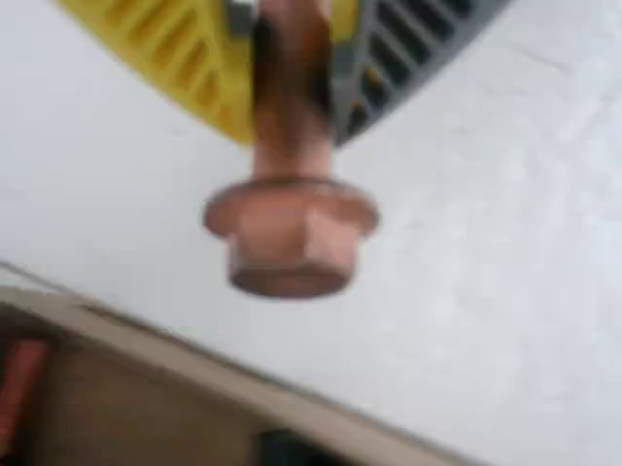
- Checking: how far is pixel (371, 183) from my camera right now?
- 8.1 in.
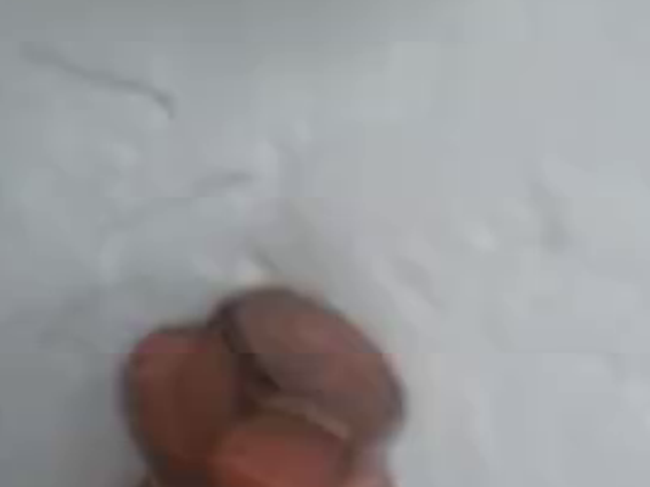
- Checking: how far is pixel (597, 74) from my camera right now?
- 5.4 in.
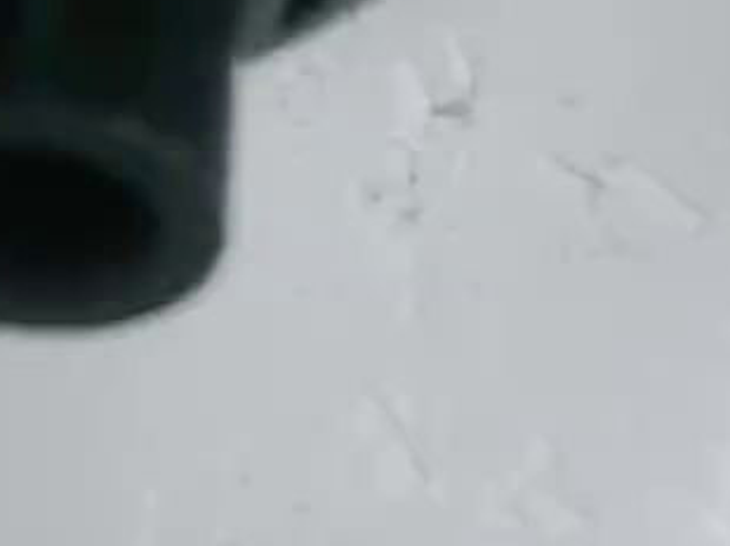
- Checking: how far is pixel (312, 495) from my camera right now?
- 10.4 in.
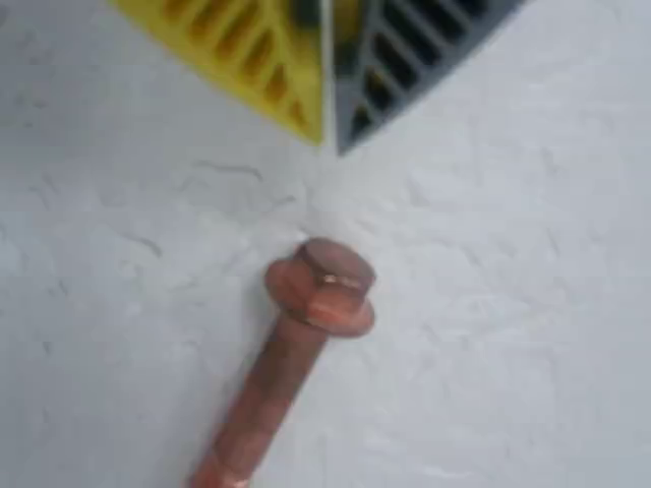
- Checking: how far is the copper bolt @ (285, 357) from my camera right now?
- 5.6 in.
